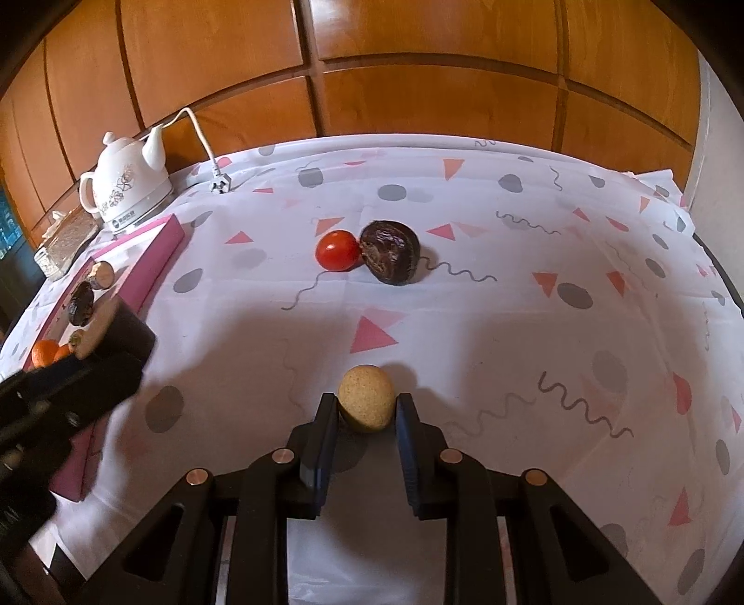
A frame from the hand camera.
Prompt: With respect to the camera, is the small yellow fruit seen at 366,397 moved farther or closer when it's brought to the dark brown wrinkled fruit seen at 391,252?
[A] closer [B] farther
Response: B

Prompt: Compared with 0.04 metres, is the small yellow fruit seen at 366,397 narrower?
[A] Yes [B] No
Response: A

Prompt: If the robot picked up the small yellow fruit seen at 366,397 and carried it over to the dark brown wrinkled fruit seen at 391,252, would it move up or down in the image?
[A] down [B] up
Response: B

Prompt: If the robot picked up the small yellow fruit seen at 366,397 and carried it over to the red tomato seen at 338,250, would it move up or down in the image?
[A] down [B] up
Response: B

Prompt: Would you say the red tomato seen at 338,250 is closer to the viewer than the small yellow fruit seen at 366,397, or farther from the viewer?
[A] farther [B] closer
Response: A

